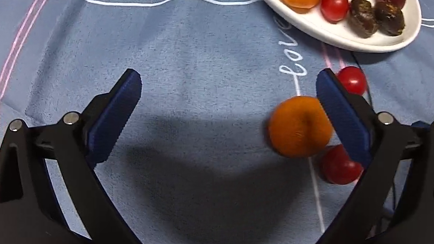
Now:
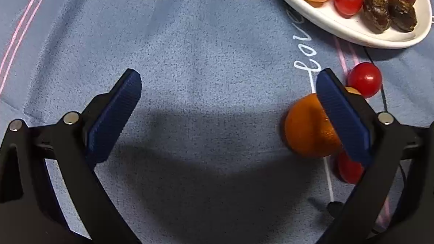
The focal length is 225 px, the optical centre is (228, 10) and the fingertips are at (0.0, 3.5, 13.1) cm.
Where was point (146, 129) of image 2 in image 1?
[138, 129]
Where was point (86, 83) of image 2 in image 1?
[83, 86]
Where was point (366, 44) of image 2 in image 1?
[353, 49]
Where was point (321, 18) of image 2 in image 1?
[306, 24]
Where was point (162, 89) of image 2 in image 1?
[154, 92]
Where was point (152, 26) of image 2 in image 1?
[144, 33]
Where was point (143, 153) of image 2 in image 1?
[136, 152]
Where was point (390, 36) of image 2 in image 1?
[377, 40]
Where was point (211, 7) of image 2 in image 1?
[200, 14]
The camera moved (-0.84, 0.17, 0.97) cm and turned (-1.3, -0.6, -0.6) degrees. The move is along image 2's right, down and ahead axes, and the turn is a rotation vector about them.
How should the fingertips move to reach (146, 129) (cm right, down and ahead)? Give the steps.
In image 1: (138, 129)
Lens distortion: too large to triangulate
Depth ≈ 12.6 cm
Right of the camera ≈ -5.4 cm
Down from the camera ≈ 7.8 cm
Offset = (right, down, depth) - fingertips = (-5.4, 7.8, 12.6) - (0.0, 3.5, 13.1) = (-5.4, 4.3, -0.5) cm
Between the fingers? no
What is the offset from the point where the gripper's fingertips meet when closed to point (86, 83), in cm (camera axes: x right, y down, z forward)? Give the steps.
In image 1: (83, 86)
Lens distortion: too large to triangulate
Depth ≈ 13.8 cm
Right of the camera ≈ -10.6 cm
Down from the camera ≈ 5.5 cm
Offset = (right, down, depth) - fingertips = (-10.6, 5.5, 13.8) - (0.0, 3.5, 13.1) = (-10.6, 2.0, 0.7) cm
Between the fingers? no
